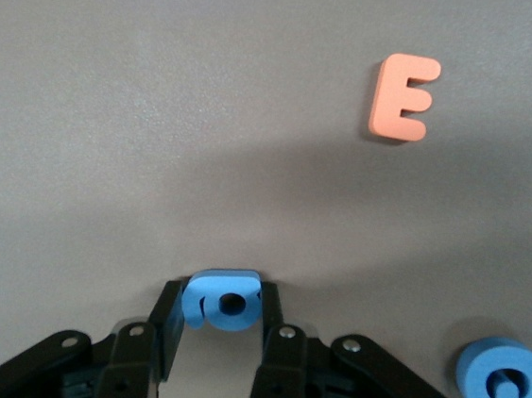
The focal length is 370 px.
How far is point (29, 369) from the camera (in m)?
0.10
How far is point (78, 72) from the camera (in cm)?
15.6
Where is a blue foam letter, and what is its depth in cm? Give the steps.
Pixel: (208, 290)
Opposite edges: (222, 270), (222, 329)
Apparent span = 329 - 270 = 59 px
Actual span ≈ 2.5 cm
Distance = focal length * actual span / apparent span = 370 * 2.5 / 59 = 15.7 cm
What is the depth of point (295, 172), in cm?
15.2
